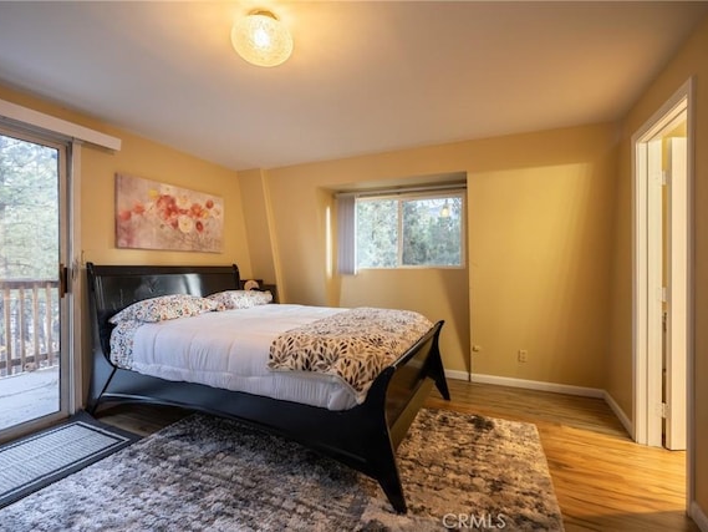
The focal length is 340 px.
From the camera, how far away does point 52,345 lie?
2617 mm

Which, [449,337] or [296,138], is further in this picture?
[449,337]

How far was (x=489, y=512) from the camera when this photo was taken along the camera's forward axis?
5.66 ft

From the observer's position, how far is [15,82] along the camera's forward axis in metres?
2.22

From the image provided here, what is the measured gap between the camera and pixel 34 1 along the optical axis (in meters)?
1.54

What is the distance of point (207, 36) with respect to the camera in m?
1.79

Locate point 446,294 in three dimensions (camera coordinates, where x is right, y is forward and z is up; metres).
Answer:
(1.08, 4.06, -0.34)

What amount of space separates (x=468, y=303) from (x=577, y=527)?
241cm

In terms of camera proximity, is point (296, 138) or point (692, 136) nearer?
point (692, 136)

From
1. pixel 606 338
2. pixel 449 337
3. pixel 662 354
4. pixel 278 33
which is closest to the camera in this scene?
pixel 278 33

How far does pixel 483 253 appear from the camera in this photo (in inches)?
141

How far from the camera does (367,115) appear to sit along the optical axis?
2.79m

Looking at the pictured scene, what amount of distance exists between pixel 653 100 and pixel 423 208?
7.35 feet

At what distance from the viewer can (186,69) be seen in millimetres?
2075

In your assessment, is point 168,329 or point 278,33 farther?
point 168,329

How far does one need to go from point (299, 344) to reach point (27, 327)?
7.34 feet

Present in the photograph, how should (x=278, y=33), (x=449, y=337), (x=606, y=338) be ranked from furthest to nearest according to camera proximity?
(x=449, y=337)
(x=606, y=338)
(x=278, y=33)

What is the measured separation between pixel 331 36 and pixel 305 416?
212cm

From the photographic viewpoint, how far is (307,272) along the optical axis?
4.43 meters

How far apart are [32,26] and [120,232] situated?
65.4 inches

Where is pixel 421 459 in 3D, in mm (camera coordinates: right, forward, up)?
(422, 2174, -1230)

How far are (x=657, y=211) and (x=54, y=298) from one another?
4603mm

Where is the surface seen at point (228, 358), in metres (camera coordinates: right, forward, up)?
(-0.82, 2.16, -0.60)
